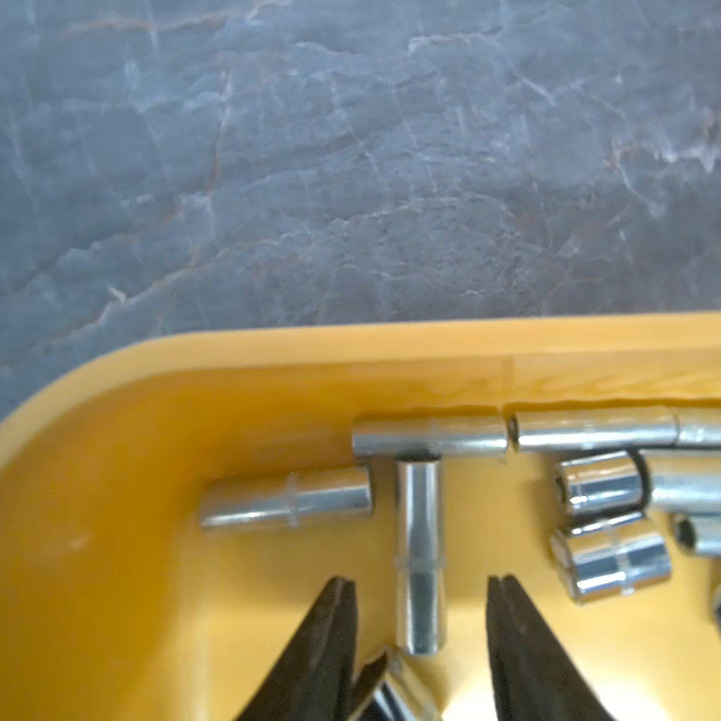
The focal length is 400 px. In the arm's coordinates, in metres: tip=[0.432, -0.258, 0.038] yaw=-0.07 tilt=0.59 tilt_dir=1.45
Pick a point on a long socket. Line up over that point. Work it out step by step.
Long socket: pixel (421, 604)
Where the gripper would land: (417, 565)
Gap right in the image ≈ 0.002 m
Gap up in the image ≈ -0.010 m
Image right, in the arm's axes = (cos(yaw), sin(yaw)) = (cos(-0.07), sin(-0.07)) = (0.998, -0.070)
Image up, in the arm's axes = (-sin(yaw), cos(yaw)) = (0.070, 0.998)
Move = gap right × image right + gap up × image up = 0.002 × (0.998, -0.070) + (-0.010) × (0.070, 0.998) = (0.001, -0.010) m
New position = tip + move = (0.432, -0.258) + (0.001, -0.010) = (0.433, -0.268) m
Distance to move = √(0.001² + (-0.010)²) = 0.010 m
Lined up before moving (within 0.02 m)? 0.010 < 0.02, so yes
